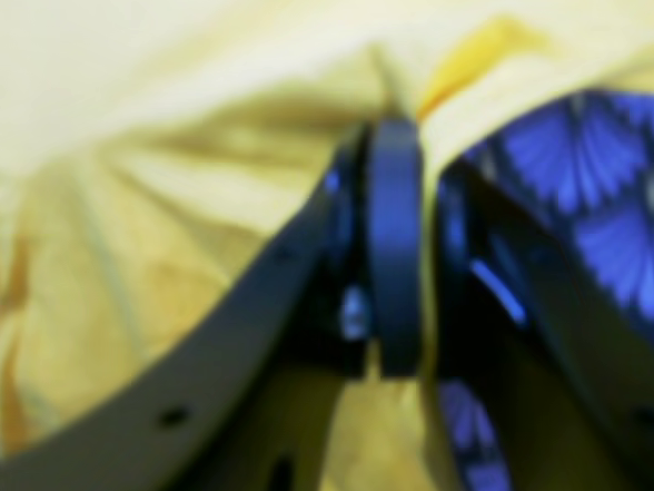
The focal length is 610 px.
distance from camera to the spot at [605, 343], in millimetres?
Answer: 65 mm
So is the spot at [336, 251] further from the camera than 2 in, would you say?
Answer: yes
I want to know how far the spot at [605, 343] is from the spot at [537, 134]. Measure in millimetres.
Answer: 80 mm
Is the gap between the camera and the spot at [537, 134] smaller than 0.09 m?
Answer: no
